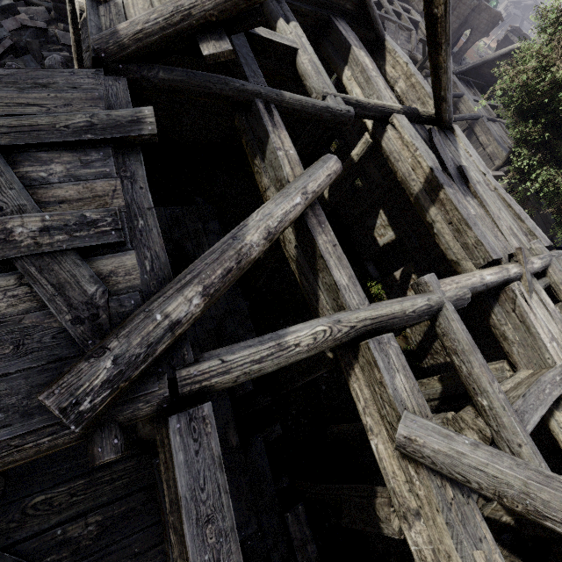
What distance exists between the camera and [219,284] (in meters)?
2.84

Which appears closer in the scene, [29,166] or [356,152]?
[29,166]

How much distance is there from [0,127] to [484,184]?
966 cm

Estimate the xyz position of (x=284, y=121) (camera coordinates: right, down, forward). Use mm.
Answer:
(133, -6882, 12133)

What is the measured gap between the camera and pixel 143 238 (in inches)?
123

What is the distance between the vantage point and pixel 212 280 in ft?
9.10

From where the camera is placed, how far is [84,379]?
6.65ft

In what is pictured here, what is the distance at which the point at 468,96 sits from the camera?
67.0 feet

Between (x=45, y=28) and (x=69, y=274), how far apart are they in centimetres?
1394

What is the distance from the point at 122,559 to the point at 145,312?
4.30 m

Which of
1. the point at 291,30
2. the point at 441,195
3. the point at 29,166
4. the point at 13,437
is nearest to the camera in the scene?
the point at 13,437

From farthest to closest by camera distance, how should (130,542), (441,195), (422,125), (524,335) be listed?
(422,125) → (441,195) → (524,335) → (130,542)

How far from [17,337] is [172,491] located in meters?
1.96

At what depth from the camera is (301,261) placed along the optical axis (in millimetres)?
4484

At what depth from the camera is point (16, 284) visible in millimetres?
2625

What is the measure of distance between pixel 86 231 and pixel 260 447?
4760 millimetres

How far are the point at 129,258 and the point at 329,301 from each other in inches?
104

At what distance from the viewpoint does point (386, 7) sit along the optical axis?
86.1 feet

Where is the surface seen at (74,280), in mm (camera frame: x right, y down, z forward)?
(-1978, -4, 2688)

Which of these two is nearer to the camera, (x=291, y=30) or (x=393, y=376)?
(x=393, y=376)

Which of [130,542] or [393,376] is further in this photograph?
[130,542]

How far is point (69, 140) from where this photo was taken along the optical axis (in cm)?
330

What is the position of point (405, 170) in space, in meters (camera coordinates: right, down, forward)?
(3.12, -2.77, 7.05)
